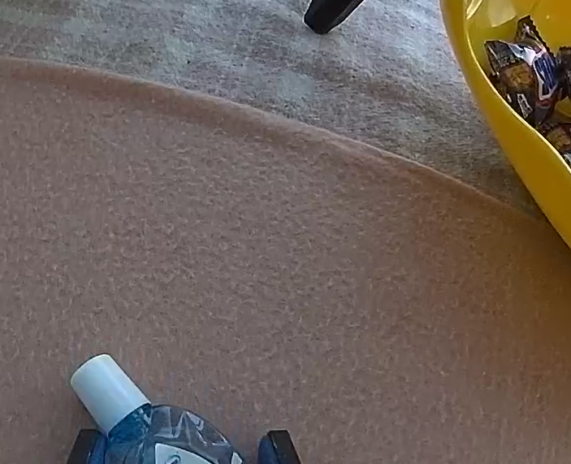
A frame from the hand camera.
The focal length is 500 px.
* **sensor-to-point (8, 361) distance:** 11.8 cm
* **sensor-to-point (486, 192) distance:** 18.8 cm
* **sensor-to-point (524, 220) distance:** 18.3 cm
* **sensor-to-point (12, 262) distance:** 13.3 cm
